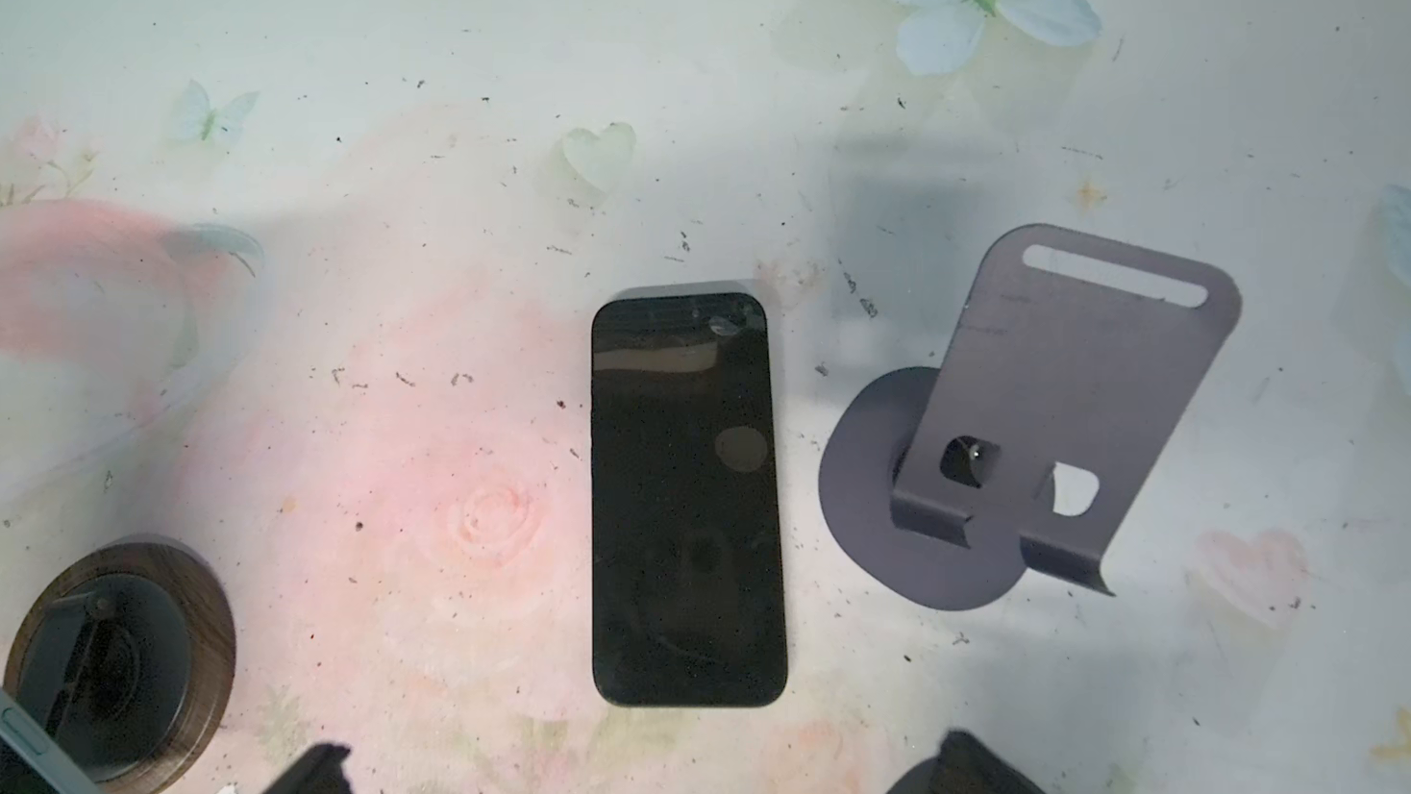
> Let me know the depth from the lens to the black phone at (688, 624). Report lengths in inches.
I'd say 9.6in.
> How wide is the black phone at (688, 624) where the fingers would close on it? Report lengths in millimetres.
I'd say 71mm.
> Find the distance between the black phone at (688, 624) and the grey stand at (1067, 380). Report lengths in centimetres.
approx 14.4cm
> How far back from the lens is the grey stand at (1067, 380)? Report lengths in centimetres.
Maybe 17.4cm.
